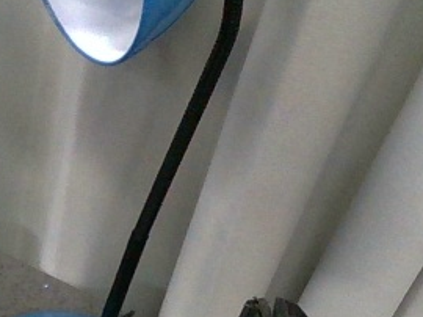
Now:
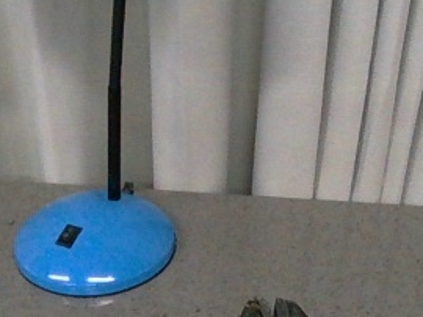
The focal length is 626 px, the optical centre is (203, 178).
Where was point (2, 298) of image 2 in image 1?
out of view
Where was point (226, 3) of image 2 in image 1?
[313, 173]
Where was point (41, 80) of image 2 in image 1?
[66, 171]
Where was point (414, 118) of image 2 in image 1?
out of view
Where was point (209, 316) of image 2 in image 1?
out of view
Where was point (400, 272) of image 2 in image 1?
out of view
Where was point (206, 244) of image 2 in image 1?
out of view
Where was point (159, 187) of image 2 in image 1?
out of view
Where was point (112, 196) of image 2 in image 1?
out of view
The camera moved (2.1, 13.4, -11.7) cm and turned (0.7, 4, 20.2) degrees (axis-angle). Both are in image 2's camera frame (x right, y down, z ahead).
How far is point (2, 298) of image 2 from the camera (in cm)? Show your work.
Match in image 1: out of view, so can't triangulate
Depth by eye ≈ 49.4 cm
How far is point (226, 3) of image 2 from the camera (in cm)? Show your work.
Match in image 1: (313, 173)
Lens distortion: small
Corrected for the turn = (313, 173) rotated by (-0.7, -4, -20.2) degrees = (262, 151)
Parallax in y = 151 − 3 = 148 px
Pixels from centre = 151 − 178 = -27 px
Depth = (focal length × move down − pixels from centre × move ahead) / parallax = (626 × 13.4 − (-27) × (-11.7)) / 148 = (8388.4 − 315.9) / 148 = 8072.5 / 148 = 54.5 cm
